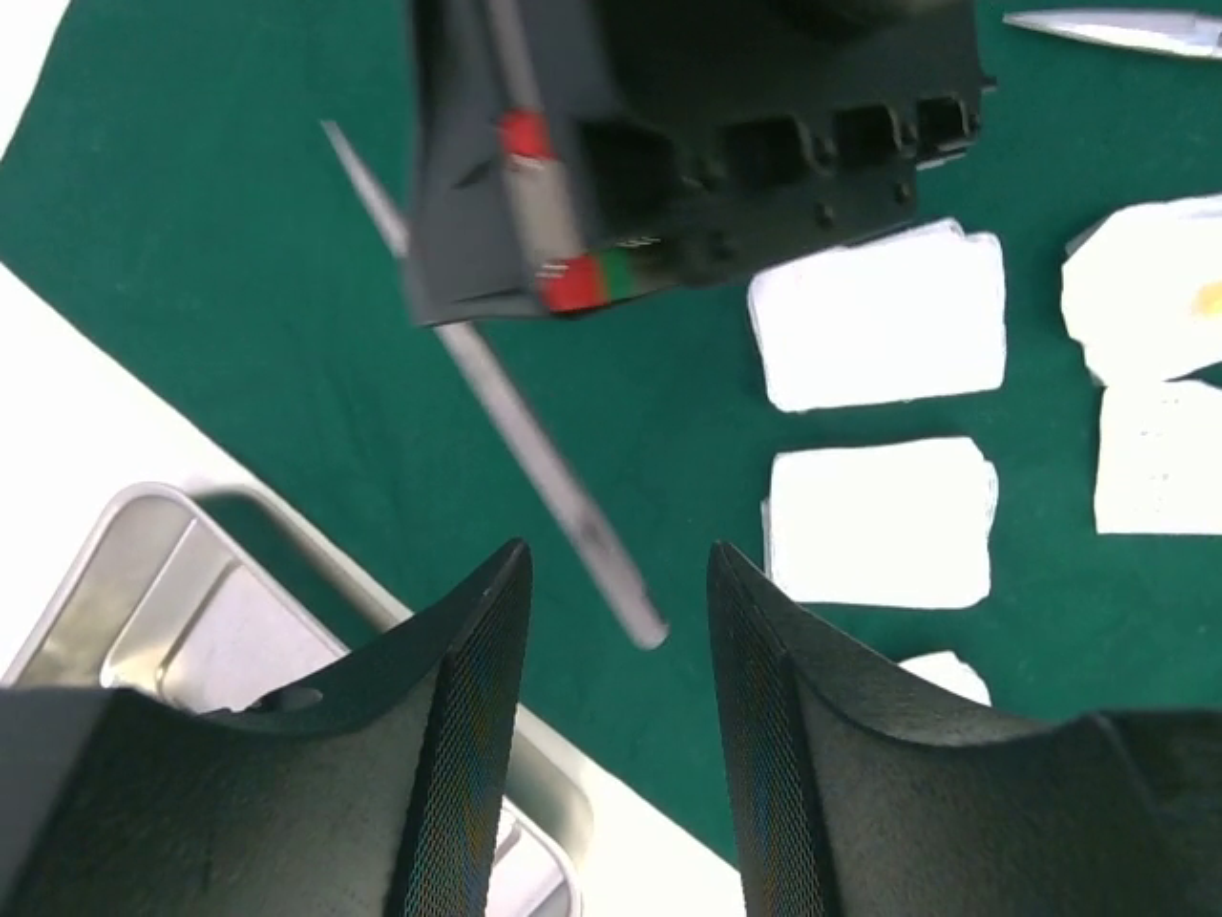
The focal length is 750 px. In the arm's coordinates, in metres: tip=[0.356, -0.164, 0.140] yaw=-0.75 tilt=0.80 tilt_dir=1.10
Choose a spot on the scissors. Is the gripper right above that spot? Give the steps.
Scissors: pixel (1177, 33)
Spot straight below the gripper: (714, 489)
Gap right in the image ≈ 0.134 m
Gap up in the image ≈ 0.141 m
Image right, in the arm's axes = (cos(yaw), sin(yaw)) = (cos(-0.75), sin(-0.75)) = (0.732, -0.682)
Image up, in the arm's axes = (-sin(yaw), cos(yaw)) = (0.682, 0.732)
Move = gap right × image right + gap up × image up = 0.134 × (0.732, -0.682) + 0.141 × (0.682, 0.732) = (0.194, 0.012) m
Goal = tip + move = (0.356, -0.164) + (0.194, 0.012) = (0.550, -0.152) m
Distance to move = √(0.194² + 0.012²) = 0.194 m
Lined up (within 0.02 m)? 0.194 ≥ 0.02, so no
